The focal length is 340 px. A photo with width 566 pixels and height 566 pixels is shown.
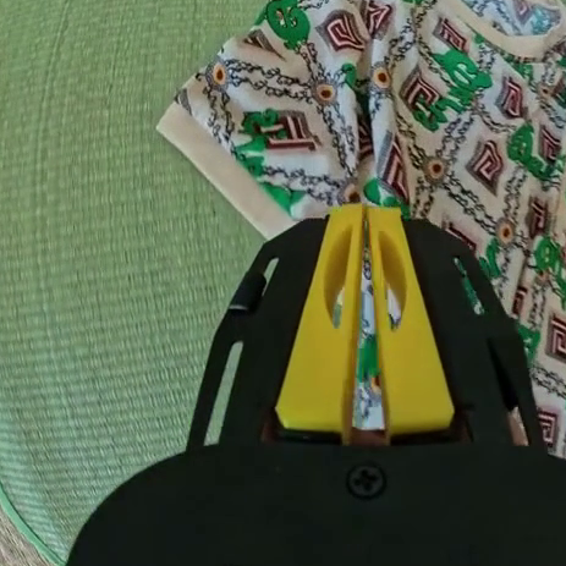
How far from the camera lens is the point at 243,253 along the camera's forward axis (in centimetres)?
30.5

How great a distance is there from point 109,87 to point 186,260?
184 millimetres

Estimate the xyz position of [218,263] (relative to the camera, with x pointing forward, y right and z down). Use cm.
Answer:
(30.3, -5.7, -1.6)

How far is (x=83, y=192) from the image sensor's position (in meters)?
0.29

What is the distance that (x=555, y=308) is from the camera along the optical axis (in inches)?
13.50

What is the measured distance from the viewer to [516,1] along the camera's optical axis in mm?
319

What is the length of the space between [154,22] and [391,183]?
296 millimetres

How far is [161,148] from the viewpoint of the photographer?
0.29 meters

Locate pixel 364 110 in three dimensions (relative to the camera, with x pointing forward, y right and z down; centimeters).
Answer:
(30.1, 7.6, -16.8)

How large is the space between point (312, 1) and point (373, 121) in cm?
15.5

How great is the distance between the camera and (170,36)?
28.2 centimetres

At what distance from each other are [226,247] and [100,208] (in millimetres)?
121

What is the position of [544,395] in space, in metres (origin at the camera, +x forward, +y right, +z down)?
(0.335, 0.310, 0.156)

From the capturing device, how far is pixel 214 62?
0.29 meters

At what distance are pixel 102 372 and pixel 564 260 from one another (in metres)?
0.54

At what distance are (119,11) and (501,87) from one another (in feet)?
1.54

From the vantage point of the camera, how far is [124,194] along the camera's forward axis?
0.29m

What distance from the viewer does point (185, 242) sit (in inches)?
11.80
